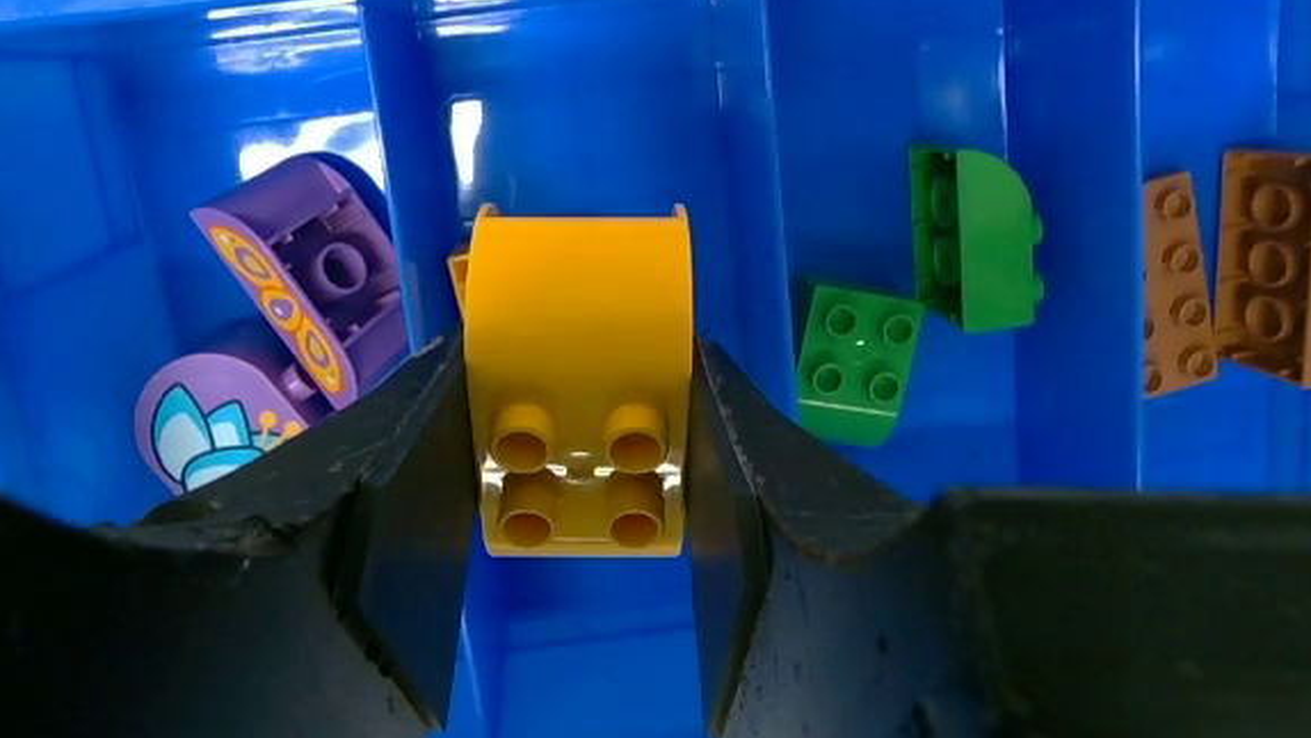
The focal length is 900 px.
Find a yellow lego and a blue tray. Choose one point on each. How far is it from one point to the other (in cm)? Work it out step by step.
Yellow lego: pixel (576, 302), depth ≈ 12.5 cm
Blue tray: pixel (738, 55), depth ≈ 21.4 cm
Gap in the image plane ≈ 6.4 cm
Depth gap = 21.4 - 12.5 = 8.9 cm
Distance = sqrt(gap in the image plane^2 + depth gap^2) = sqrt(6.4^2 + 8.9^2) = 11.0 cm
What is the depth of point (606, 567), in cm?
26.5
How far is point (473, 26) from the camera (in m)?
0.235
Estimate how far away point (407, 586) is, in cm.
9.4
